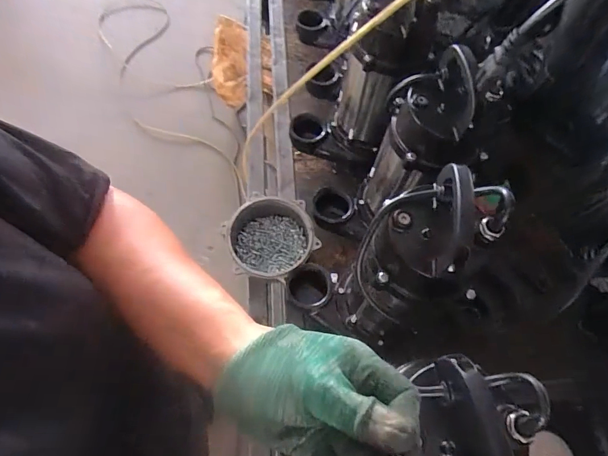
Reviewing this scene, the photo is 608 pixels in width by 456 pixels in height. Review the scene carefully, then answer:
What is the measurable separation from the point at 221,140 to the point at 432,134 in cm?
164.3

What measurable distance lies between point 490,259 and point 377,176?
0.952 feet

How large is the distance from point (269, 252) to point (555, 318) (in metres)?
0.524

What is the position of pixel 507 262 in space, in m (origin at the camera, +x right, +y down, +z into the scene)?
(0.387, 0.067, 0.741)

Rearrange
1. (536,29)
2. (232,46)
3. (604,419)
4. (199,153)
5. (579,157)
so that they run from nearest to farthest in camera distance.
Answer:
(536,29) → (604,419) → (579,157) → (232,46) → (199,153)

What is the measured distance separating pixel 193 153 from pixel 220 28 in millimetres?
634

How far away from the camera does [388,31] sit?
0.549 metres

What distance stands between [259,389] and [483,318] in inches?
24.83

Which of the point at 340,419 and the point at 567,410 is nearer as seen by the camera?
the point at 340,419

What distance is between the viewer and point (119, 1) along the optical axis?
2354 millimetres

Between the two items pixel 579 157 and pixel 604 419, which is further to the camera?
pixel 579 157

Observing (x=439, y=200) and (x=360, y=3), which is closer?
(x=439, y=200)

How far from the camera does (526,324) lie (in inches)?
28.05

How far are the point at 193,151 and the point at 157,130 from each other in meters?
0.238

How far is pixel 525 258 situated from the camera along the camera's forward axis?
0.726m

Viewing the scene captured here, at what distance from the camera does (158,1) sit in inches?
85.51

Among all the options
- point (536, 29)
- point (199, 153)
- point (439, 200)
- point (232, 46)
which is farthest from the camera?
point (199, 153)

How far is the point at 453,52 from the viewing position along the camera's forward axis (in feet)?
1.513

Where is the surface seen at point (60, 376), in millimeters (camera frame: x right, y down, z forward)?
(-154, 93, 245)

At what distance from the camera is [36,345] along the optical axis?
0.232 metres

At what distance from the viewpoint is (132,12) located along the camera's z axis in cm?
221.8

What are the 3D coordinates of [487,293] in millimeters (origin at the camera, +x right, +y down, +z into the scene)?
(357, 127, 755)

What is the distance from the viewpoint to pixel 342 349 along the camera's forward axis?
26.6 centimetres
